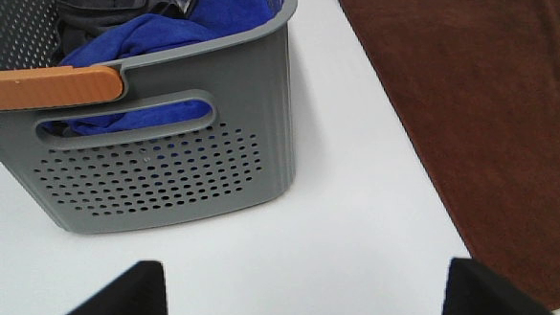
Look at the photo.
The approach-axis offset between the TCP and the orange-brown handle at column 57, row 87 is 0.185 metres.
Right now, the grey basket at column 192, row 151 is 0.262 metres from the gripper tips.
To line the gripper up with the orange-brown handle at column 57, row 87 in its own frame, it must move 0.016 metres up.
